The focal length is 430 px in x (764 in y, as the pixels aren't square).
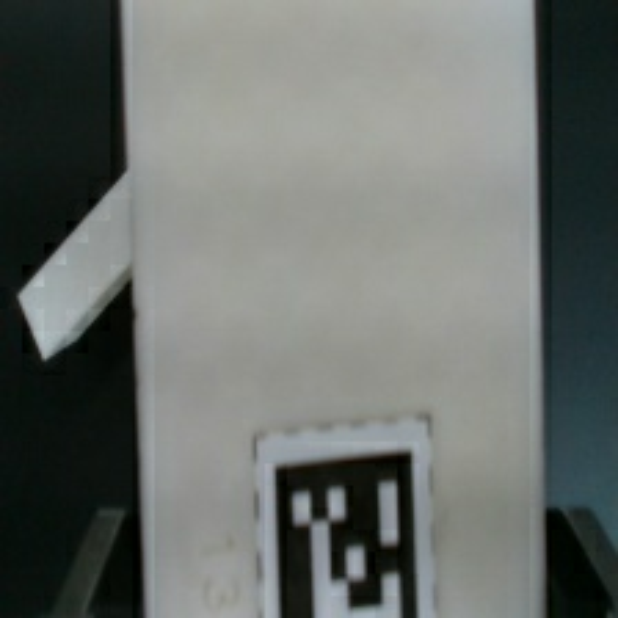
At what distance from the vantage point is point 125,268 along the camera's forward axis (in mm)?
198

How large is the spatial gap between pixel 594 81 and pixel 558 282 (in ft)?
0.198

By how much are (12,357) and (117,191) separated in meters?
0.091

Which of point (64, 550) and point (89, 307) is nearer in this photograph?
point (89, 307)

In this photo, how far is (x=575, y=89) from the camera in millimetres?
224

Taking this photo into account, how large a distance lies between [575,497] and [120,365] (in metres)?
0.251

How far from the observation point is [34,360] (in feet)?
0.756

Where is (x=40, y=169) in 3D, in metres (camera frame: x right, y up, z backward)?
(-0.139, 0.038, -0.222)

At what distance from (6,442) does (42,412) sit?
0.074 ft

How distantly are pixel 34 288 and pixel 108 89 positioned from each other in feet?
0.215

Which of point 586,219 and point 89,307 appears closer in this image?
point 89,307

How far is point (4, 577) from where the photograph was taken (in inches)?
9.45

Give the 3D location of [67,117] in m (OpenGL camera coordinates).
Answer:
(-0.124, 0.053, -0.221)

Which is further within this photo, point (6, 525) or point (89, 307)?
point (6, 525)

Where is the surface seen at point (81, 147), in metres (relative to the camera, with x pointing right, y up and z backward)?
(-0.118, 0.045, -0.222)

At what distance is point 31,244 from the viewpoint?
0.739 feet

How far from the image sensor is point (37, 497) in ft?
0.776

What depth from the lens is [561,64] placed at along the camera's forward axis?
223mm

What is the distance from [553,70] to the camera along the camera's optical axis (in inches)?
8.80

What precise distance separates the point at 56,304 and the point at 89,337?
0.034 meters

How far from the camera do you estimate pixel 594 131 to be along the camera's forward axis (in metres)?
0.226
